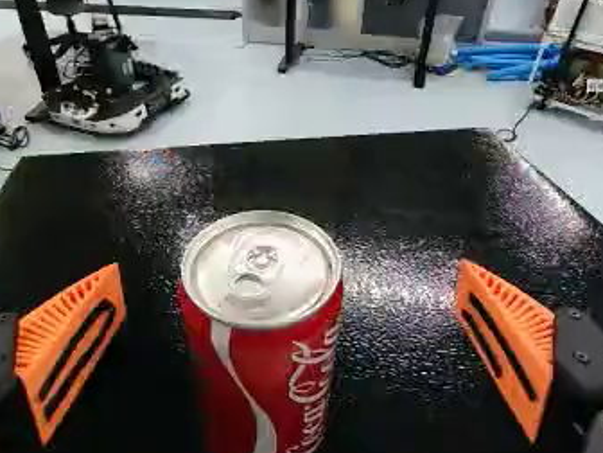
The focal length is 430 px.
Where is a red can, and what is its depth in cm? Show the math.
Position in the image: (261, 272)
Opposite edges: (189, 346), (334, 346)
Span in the image = 334 - 189 = 145 px
Real span ~ 4.8 cm
Distance from the camera = focal length * real span / span in the image = 430 * 4.8 / 145 = 14.2 cm
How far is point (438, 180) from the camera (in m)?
0.38
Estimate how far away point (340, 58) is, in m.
3.08
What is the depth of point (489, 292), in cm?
15.5
